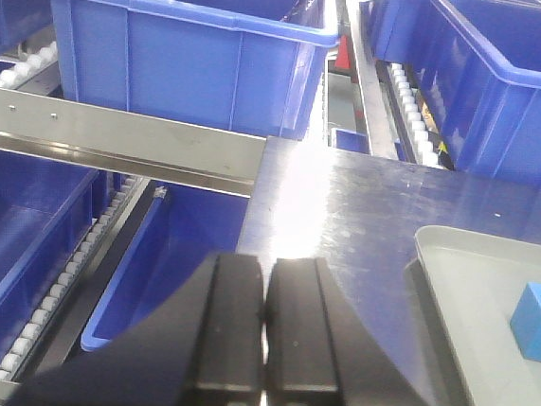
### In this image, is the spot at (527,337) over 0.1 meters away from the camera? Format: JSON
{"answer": true}

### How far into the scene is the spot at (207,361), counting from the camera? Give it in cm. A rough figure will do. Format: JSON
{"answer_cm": 8}

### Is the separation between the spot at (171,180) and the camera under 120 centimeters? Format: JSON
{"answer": true}

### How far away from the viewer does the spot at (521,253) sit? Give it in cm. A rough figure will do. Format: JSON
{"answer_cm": 41}

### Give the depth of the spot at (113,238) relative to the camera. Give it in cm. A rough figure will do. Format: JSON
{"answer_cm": 133}

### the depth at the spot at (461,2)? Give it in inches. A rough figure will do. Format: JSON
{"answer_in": 34}

